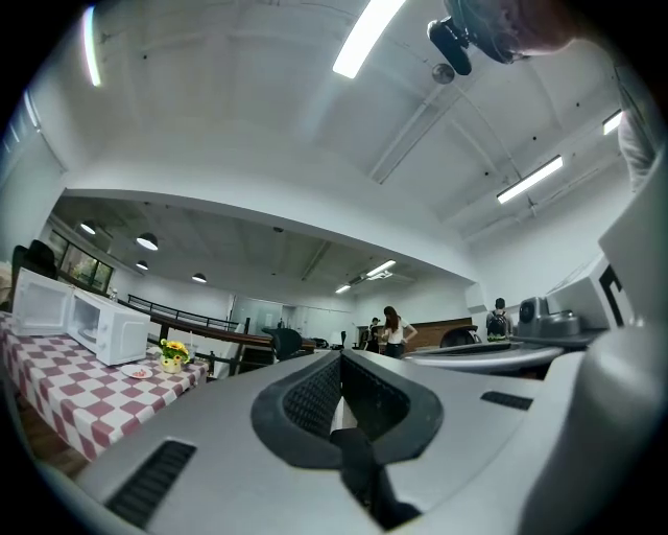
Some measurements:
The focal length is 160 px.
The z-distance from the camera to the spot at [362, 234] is 1824 millimeters.
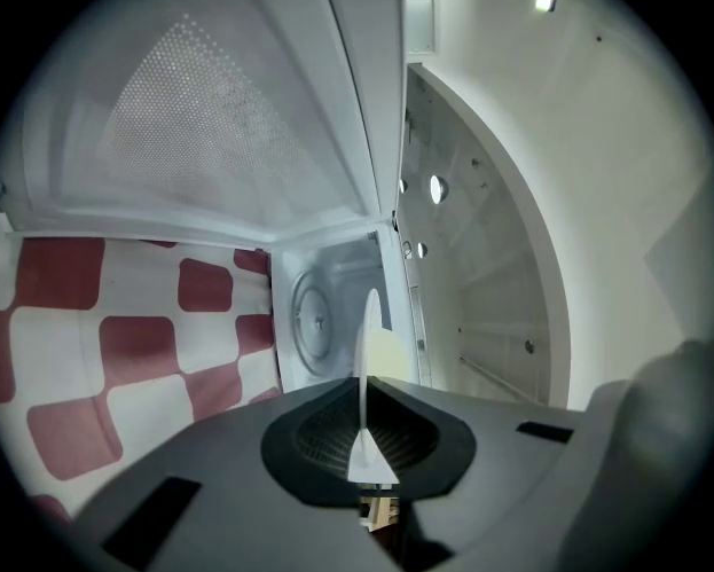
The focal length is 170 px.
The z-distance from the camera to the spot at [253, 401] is 220 millimeters.
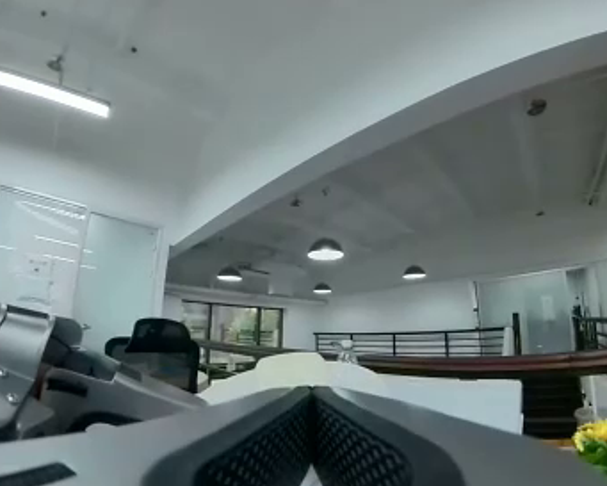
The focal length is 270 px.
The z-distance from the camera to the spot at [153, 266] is 3146 millimeters.
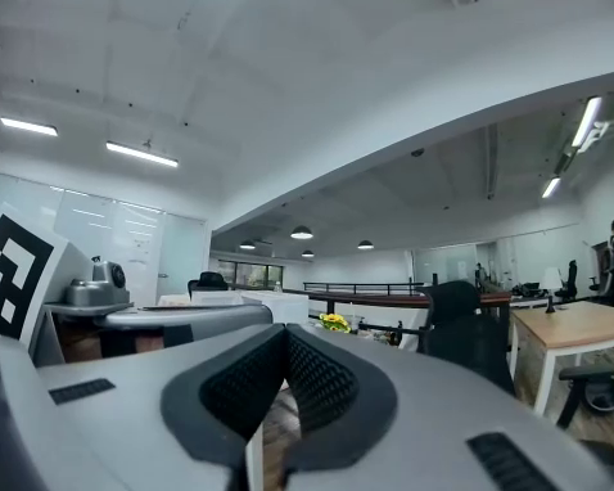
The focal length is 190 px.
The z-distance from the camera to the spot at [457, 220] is 4997 millimeters.
